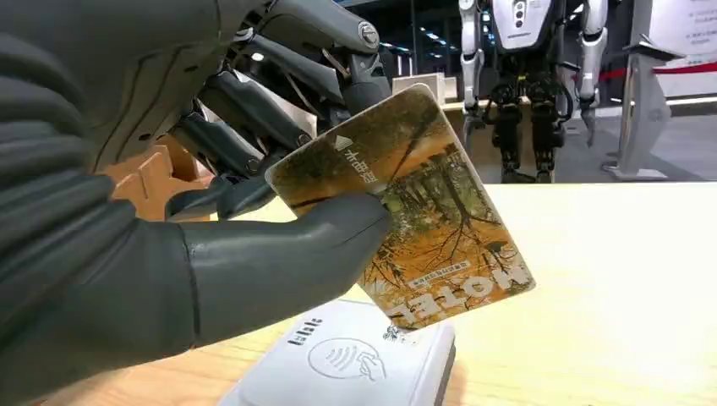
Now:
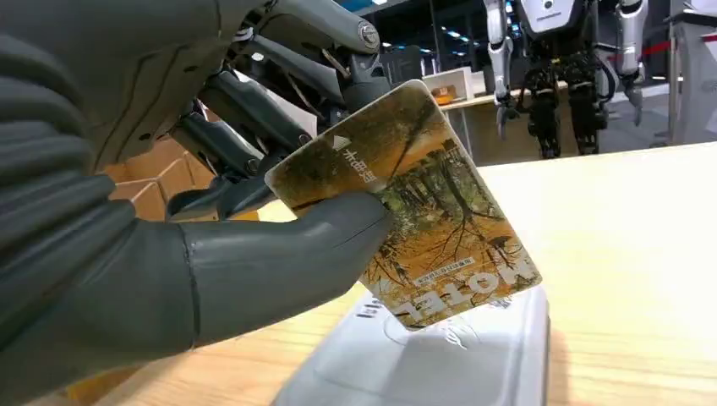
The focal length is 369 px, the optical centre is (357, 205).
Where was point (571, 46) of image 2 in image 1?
[537, 65]
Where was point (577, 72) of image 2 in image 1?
[540, 91]
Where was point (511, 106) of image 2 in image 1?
[477, 117]
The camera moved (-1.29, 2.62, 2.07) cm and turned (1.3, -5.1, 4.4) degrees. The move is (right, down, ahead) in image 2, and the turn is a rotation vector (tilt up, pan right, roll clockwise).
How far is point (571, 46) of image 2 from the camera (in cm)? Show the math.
Same point in image 1: (537, 65)
Lens distortion: small
Without the rotation = (537, 65) rotated by (-1.3, 5.1, -4.4) degrees = (566, 53)
Disparity in y = 53 − 46 = 7 px, too small to triangulate
Depth ≈ 168.9 cm
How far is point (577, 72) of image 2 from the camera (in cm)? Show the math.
Same point in image 1: (540, 91)
Lens distortion: small
Without the rotation = (540, 91) rotated by (-1.3, 5.1, -4.4) degrees = (572, 79)
Disparity in y = 79 − 72 = 7 px, too small to triangulate
Depth ≈ 170.7 cm
